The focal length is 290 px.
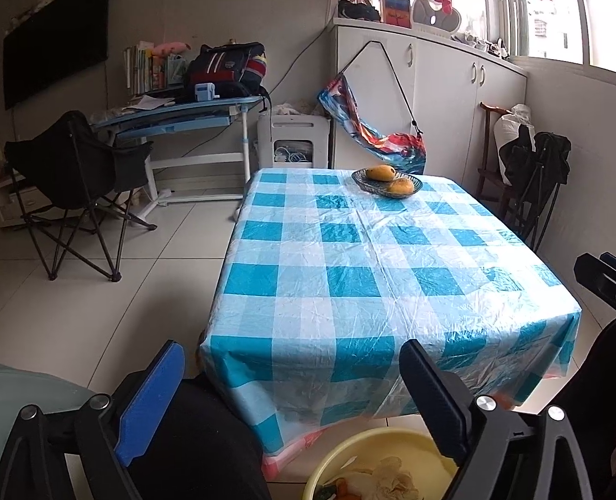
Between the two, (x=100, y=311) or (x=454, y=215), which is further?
(x=100, y=311)

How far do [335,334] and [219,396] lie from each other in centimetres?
14.1

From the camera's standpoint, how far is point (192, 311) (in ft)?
2.751

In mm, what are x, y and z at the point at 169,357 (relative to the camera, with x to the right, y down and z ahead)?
(-51, 40, 92)

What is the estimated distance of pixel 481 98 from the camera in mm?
1222

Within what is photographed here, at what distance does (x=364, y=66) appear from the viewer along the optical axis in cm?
116.3

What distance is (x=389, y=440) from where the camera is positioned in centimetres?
32.7

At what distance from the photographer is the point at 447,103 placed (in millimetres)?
1258

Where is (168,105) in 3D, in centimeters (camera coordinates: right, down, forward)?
(-62.0, -67.2, 106.7)

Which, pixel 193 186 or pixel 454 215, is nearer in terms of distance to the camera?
pixel 454 215

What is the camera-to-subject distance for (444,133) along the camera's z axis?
1.351m

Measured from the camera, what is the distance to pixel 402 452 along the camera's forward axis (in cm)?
33.7

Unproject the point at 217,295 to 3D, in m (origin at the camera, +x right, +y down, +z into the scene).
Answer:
(-0.094, 0.048, 0.286)

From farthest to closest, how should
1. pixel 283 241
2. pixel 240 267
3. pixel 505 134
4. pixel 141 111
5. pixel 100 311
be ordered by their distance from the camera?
pixel 505 134
pixel 141 111
pixel 100 311
pixel 283 241
pixel 240 267

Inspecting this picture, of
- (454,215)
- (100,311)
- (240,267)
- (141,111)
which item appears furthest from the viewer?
(141,111)

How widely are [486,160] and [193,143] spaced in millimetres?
1716

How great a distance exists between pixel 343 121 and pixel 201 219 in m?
0.848

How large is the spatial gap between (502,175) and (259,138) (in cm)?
130.3

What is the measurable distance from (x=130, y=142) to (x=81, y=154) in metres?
0.703

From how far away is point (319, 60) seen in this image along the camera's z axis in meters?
1.327

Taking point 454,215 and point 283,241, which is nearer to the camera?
point 283,241

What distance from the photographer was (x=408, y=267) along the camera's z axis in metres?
0.345

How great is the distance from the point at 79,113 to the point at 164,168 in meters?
0.980
